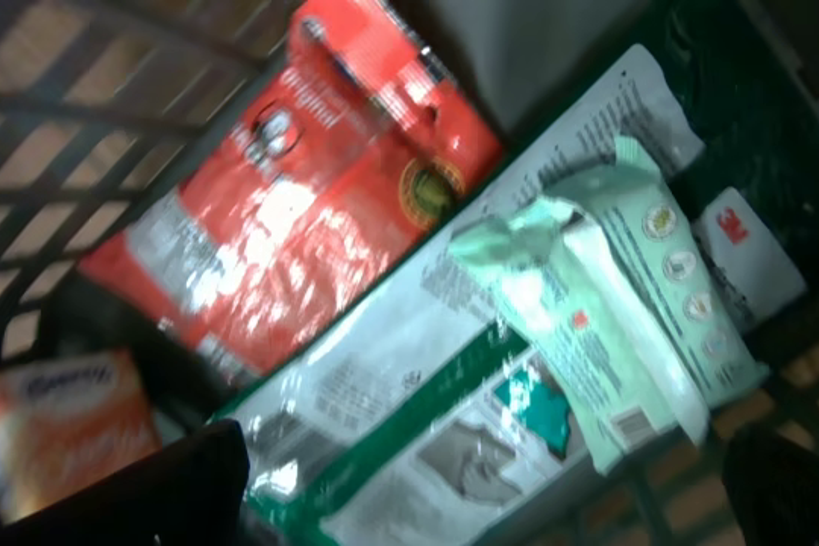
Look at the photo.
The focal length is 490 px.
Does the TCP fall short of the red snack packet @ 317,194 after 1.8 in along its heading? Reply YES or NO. YES.
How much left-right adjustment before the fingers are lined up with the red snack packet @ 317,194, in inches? Left by 2.3 in.
